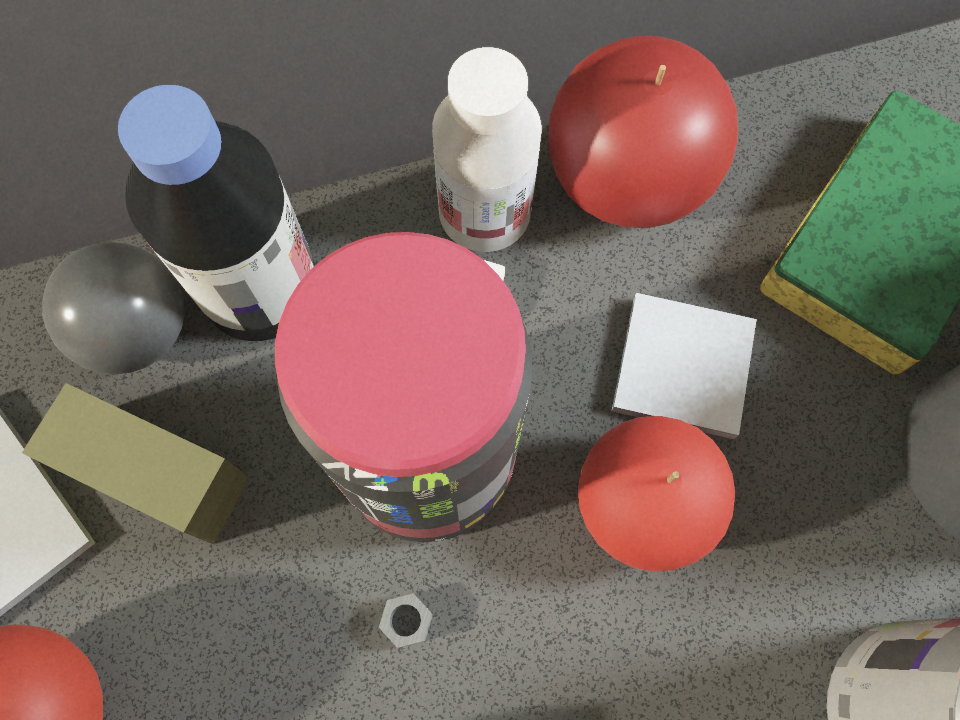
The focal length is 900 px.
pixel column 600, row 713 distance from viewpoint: 365mm.
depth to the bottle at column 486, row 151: 351mm.
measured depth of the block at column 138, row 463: 353mm.
